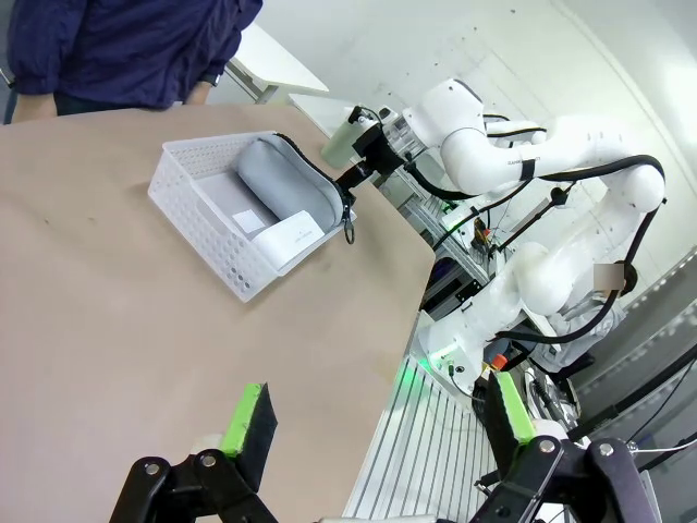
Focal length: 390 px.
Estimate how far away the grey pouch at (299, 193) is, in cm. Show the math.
True size ≈ 10.0 cm
Opposite edges: (277, 216), (322, 171)
Size in pixels = √((322 − 277)² + (216 − 171)²) = 64 px
Distance = focal length × true size ÷ size in pixels = 390 × 10.0 ÷ 64 = 60.9 cm
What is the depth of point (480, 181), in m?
0.63
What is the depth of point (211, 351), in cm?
39.1
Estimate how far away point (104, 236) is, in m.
0.37
